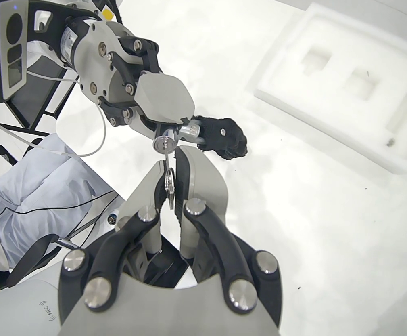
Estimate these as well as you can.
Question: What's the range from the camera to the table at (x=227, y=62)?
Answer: 45.5 cm

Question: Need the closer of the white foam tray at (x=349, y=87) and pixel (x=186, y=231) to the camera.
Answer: pixel (x=186, y=231)

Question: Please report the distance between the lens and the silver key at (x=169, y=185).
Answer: 11.0 cm

